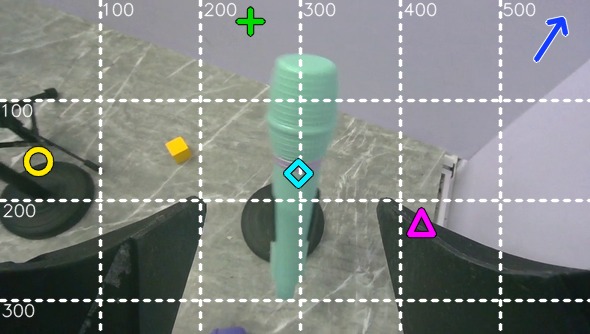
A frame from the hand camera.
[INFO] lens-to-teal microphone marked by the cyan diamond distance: 203 mm
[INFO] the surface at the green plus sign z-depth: 450 mm
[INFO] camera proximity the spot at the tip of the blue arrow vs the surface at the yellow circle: The spot at the tip of the blue arrow
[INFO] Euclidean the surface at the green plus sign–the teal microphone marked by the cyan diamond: 340 mm
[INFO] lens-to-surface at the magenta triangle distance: 106 mm
